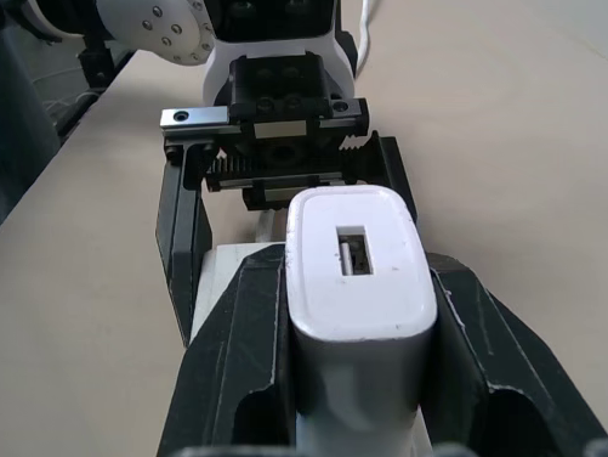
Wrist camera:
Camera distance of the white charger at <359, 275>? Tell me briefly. Around 3.1 inches.
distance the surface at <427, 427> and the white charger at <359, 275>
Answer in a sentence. That's roughly 1.0 inches.
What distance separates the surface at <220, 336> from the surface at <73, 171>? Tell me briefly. Best guess: 10.4 inches.
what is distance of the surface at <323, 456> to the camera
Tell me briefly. About 3.2 inches from the camera.
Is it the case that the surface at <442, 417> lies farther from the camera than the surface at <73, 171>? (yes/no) no
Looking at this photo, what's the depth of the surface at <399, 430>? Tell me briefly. Somewhere near 3.2 inches.
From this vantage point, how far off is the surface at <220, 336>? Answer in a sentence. It's 2.6 inches away.
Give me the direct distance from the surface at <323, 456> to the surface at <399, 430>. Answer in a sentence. It's about 0.5 inches.
